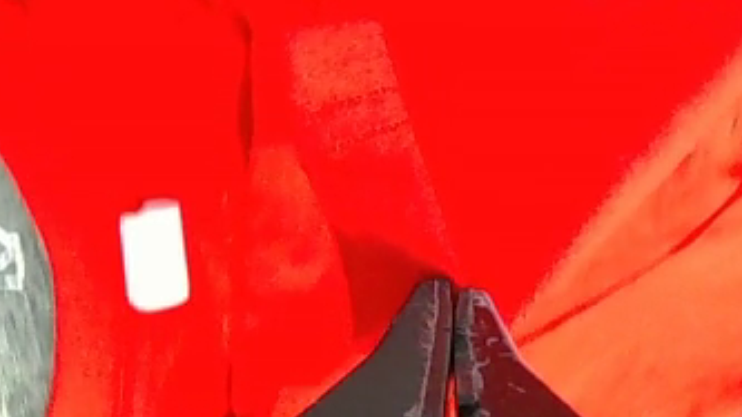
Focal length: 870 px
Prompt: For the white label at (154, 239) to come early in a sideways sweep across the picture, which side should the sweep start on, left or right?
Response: Left

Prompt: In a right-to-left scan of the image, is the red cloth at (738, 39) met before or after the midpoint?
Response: Before

